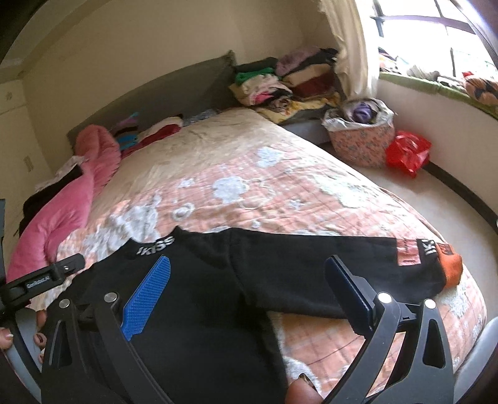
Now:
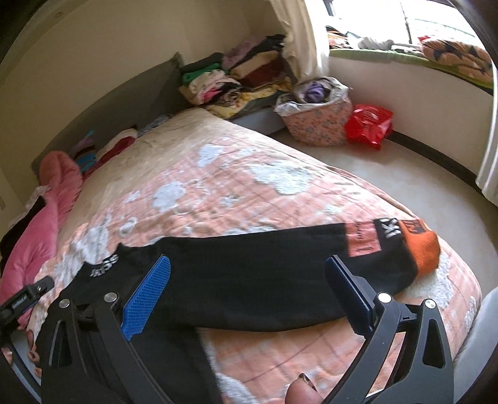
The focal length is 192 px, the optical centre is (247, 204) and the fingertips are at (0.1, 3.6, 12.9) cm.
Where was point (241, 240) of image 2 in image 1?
[311, 240]
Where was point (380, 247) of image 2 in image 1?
[420, 261]
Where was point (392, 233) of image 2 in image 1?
[429, 251]
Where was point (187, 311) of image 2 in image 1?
[256, 298]
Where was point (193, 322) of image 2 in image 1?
[262, 308]
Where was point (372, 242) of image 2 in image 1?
[415, 256]
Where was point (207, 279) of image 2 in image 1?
[280, 271]
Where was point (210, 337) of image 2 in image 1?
[282, 323]
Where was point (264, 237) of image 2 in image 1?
[332, 240]
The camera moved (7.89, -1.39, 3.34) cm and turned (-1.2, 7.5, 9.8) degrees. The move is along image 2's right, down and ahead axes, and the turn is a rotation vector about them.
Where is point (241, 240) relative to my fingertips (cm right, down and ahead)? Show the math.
Match in image 1: (311, 240)
Lens distortion: too large to triangulate
Depth ≈ 25.8 cm
Right of the camera = (x − centre x) × depth ÷ focal length = (241 − 247) × 25.8 ÷ 192 = -0.8 cm
Down from the camera = (y − centre y) × depth ÷ focal length = (240 − 204) × 25.8 ÷ 192 = 4.8 cm
From the fingertips = (right, down, depth) − fingertips = (-0.8, 4.8, 25.8) − (0.1, 3.6, 12.9) = (-0.9, 1.2, 12.9) cm
Would closing now pinch that exact spot? no
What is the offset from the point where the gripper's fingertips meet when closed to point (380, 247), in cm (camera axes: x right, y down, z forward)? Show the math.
Match in image 1: (420, 261)
Lens distortion: too large to triangulate
Depth ≈ 18.0 cm
Right of the camera ≈ 15.5 cm
Down from the camera ≈ 5.0 cm
From the fingertips = (right, down, depth) − fingertips = (15.5, 5.0, 18.0) − (0.1, 3.6, 12.9) = (15.4, 1.4, 5.1) cm
Would closing now pinch that exact spot? no
